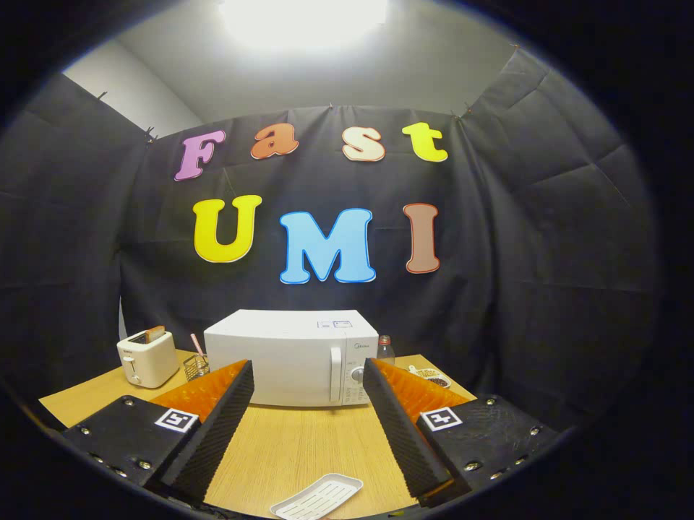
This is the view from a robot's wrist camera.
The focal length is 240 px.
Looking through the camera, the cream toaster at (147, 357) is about 0.402 m away.
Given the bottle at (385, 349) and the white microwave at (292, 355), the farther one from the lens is the bottle.
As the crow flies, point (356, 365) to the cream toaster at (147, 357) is 0.546 m.
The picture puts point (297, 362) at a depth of 0.450 m.
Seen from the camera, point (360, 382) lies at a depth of 0.467 m.
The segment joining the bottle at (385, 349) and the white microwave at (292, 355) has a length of 0.217 m.
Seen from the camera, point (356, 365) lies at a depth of 0.467 m.
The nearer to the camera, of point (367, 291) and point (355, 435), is point (355, 435).
